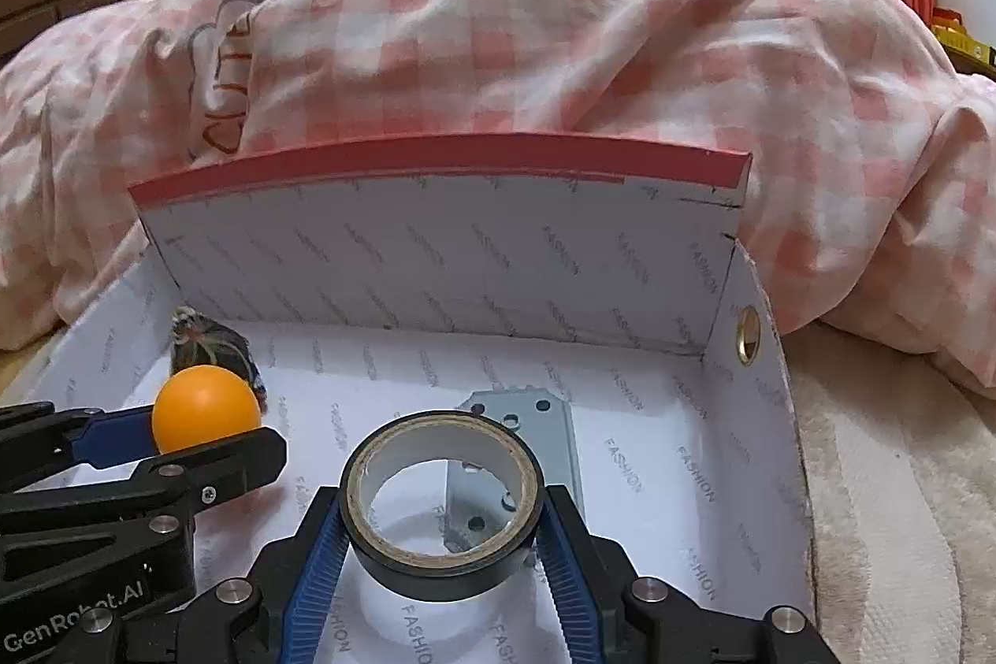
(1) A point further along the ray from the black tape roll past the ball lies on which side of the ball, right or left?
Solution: left
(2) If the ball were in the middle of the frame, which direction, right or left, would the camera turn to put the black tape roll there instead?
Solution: right
